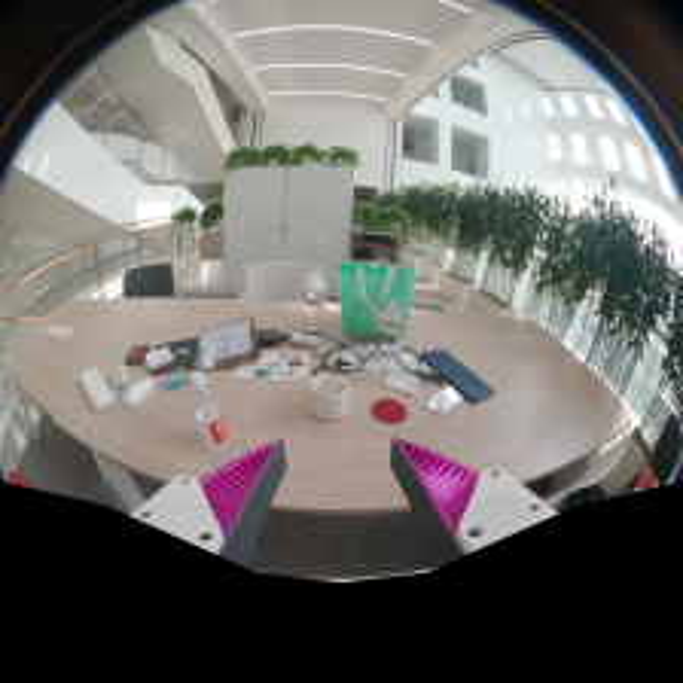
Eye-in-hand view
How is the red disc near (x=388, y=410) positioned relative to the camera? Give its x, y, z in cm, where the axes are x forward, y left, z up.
(63.6, -11.2, -17.3)
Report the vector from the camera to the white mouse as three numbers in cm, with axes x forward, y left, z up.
(54.0, 54.3, -12.9)
